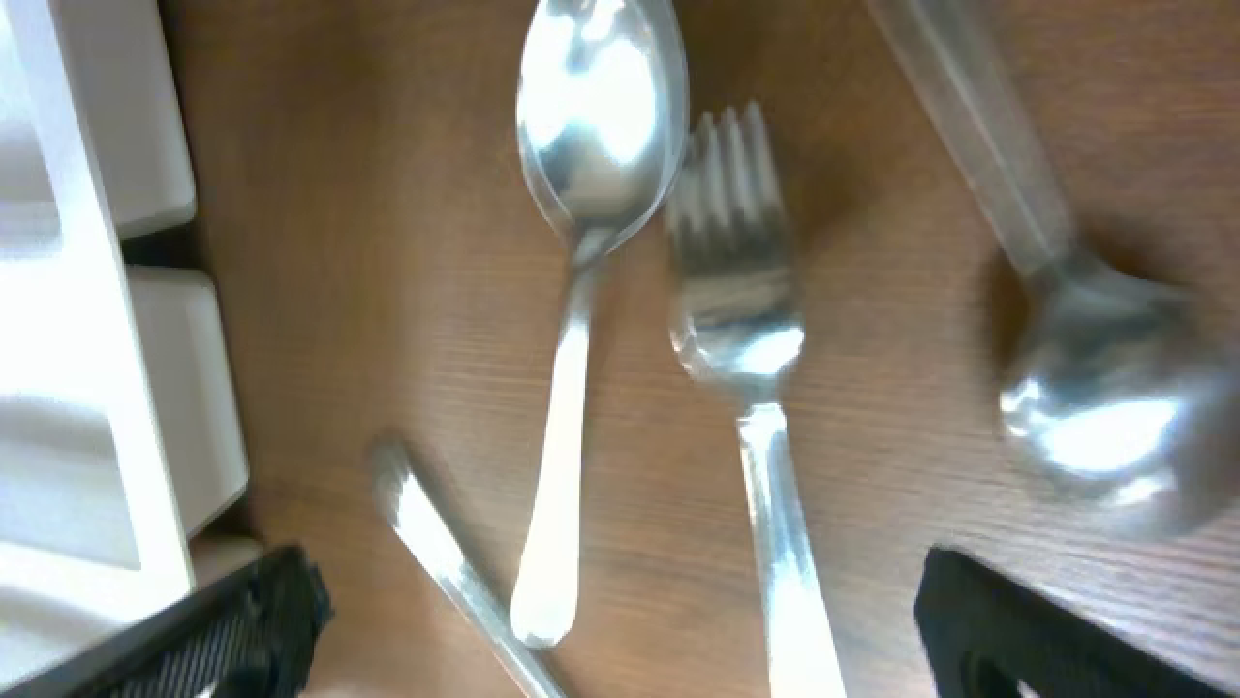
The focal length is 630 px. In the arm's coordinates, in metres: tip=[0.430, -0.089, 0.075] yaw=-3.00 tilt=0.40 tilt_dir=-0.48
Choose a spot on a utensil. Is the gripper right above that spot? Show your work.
Utensil: pixel (739, 328)
Where the gripper would land: (716, 416)
Gap right in the picture ≈ 0.005 m
Gap up in the picture ≈ 0.026 m
Picture right, in the arm's axes = (cos(yaw), sin(yaw)) = (cos(-3.00), sin(-3.00)) = (-0.990, -0.141)
Picture up, in the arm's axes = (-sin(yaw), cos(yaw)) = (0.141, -0.990)
Move = gap right · picture right + gap up · picture up = 0.005 · (-0.990, -0.141) + 0.026 · (0.141, -0.990) = (-0.001, -0.026) m
Target = tip + move = (0.430, -0.089) + (-0.001, -0.026) = (0.429, -0.115) m
Length of the move = √((-0.001)² + (-0.026)²) = 0.026 m
Lined up (within 0.02 m)? 0.026 ≥ 0.02, so no
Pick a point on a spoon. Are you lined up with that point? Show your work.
Spoon: pixel (1116, 394)
Where the gripper would land: (716, 416)
Gap right in the picture ≈ 0.090 m
Gap up in the picture ≈ 0.016 m
Picture right, in the arm's axes = (cos(yaw), sin(yaw)) = (cos(-3.00), sin(-3.00)) = (-0.990, -0.141)
Picture up, in the arm's axes = (-sin(yaw), cos(yaw)) = (0.141, -0.990)
Move = gap right · picture right + gap up · picture up = 0.090 · (-0.990, -0.141) + 0.016 · (0.141, -0.990) = (-0.087, -0.029) m
Target = tip + move = (0.430, -0.089) + (-0.087, -0.029) = (0.343, -0.118) m
Length of the move = √((-0.087)² + (-0.029)²) = 0.092 m
Lined up (within 0.02 m)? 0.092 ≥ 0.02, so no
